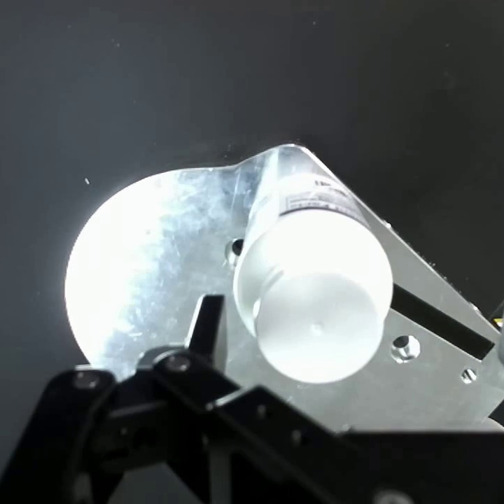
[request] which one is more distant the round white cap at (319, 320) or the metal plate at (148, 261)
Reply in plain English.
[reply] Comparing the metal plate at (148, 261) and the round white cap at (319, 320), the more distant object is the metal plate.
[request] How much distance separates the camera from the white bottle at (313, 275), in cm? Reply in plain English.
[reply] From the viewpoint of this photo, the white bottle at (313, 275) is 15.7cm away.
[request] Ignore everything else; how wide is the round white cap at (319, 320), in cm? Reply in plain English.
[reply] Side to side, the width of the round white cap at (319, 320) is about 3.9cm.
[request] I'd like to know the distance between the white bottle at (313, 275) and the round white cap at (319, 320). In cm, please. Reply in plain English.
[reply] In the real scene, the white bottle at (313, 275) and the round white cap at (319, 320) are separated by 1.4cm, point to point.
